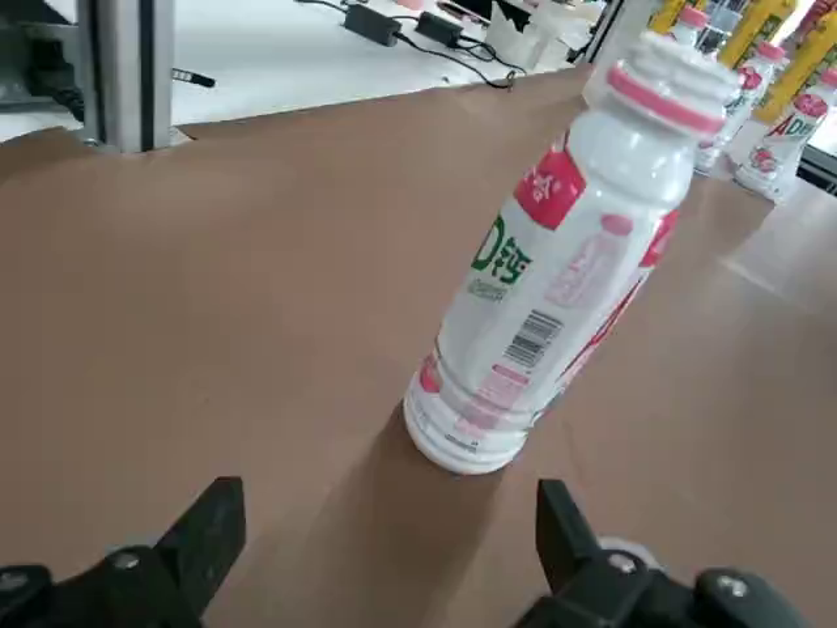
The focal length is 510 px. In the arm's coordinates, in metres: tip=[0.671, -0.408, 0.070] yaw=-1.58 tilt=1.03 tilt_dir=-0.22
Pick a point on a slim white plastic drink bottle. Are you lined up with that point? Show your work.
Slim white plastic drink bottle: pixel (549, 281)
Going straight down, the gripper lands at: (344, 578)
Offset right in the picture ≈ 0.041 m
Offset up in the picture ≈ 0.062 m
Picture right, in the arm's axes = (cos(yaw), sin(yaw)) = (cos(-1.58), sin(-1.58)) = (-0.009, -1.000)
Picture up, in the arm's axes = (-sin(yaw), cos(yaw)) = (1.000, -0.009)
Move = offset right * picture right + offset up * picture up = 0.041 * (-0.009, -1.000) + 0.062 * (1.000, -0.009) = (0.062, -0.042) m
Goal = tip + move = (0.671, -0.408) + (0.062, -0.042) = (0.733, -0.450) m
Length of the move = sqrt(0.062^2 + (-0.042)^2) = 0.075 m
Lined up (within 0.02 m)? 0.075 >= 0.02, so no
